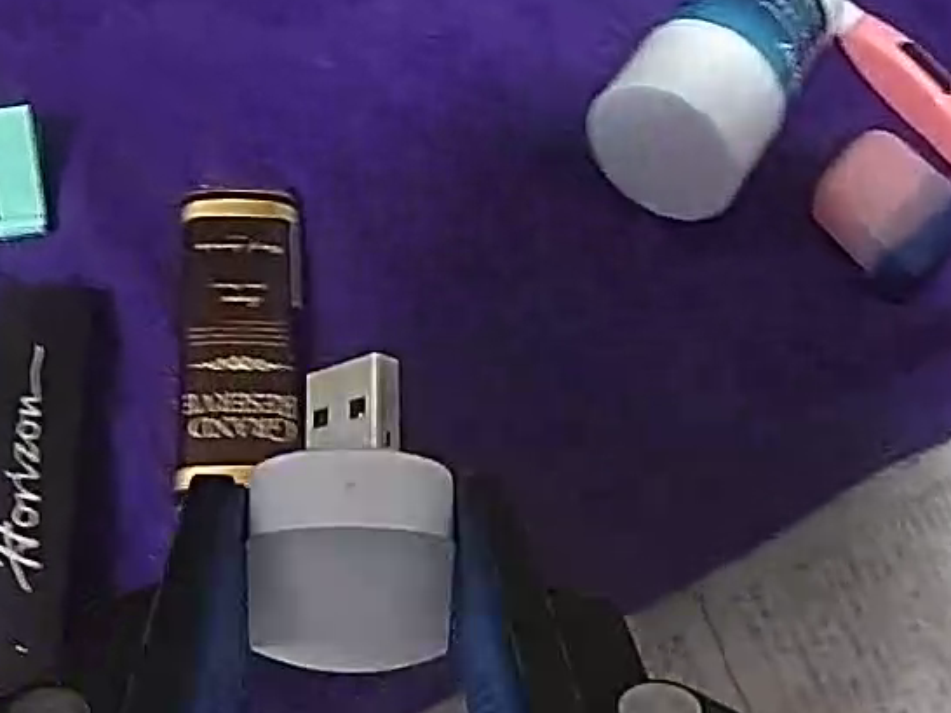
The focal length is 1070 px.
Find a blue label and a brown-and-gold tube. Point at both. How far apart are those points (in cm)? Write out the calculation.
Blue label: at (758, 11), depth: about 22.3 cm
Brown-and-gold tube: at (236, 326), depth: about 19.8 cm
Offset in the image plane: about 13.1 cm
Depth offset = 22.3 - 19.8 = 2.5 cm
Straight-line distance = sqrt(offset in the image plane^2 + depth offset^2) = sqrt(13.1^2 + 2.5^2) = 13.3 cm
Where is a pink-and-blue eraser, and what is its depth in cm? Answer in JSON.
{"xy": [896, 220], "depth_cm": 21.9}
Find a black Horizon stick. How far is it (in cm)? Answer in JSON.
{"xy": [20, 492], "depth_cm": 17.1}
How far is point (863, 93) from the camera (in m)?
0.263
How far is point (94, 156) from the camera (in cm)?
22.5
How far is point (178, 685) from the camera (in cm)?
8.3
